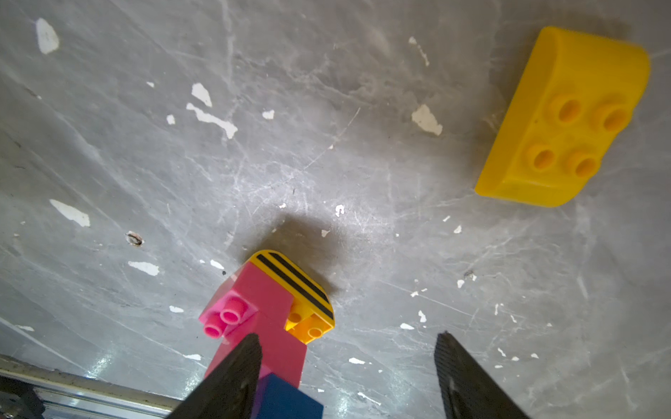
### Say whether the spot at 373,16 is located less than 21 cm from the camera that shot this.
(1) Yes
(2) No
(1) Yes

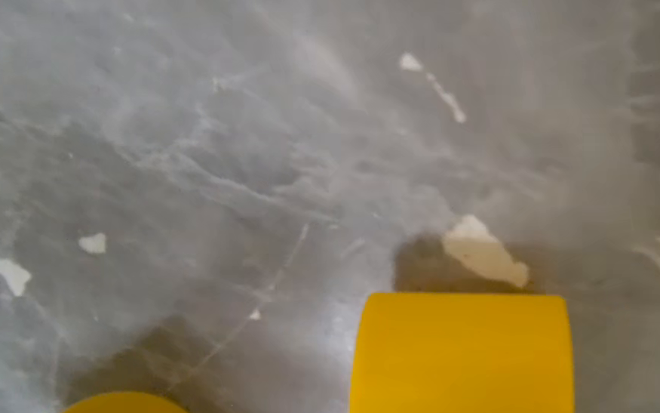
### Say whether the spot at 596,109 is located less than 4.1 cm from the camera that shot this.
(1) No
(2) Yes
(1) No

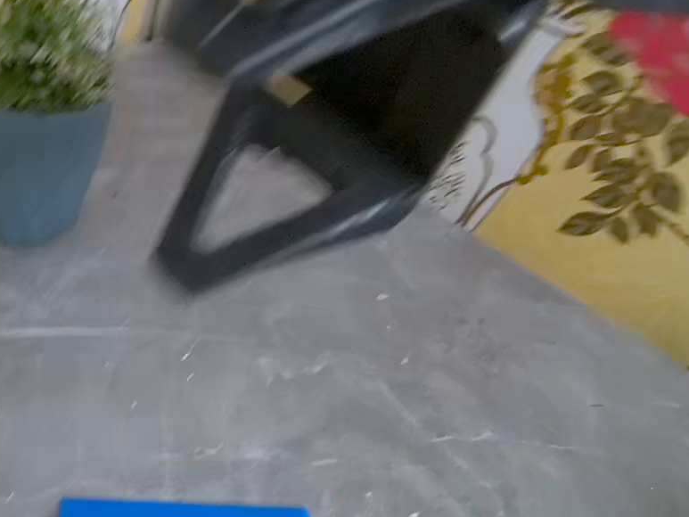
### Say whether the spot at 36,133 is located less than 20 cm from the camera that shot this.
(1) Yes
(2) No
(2) No

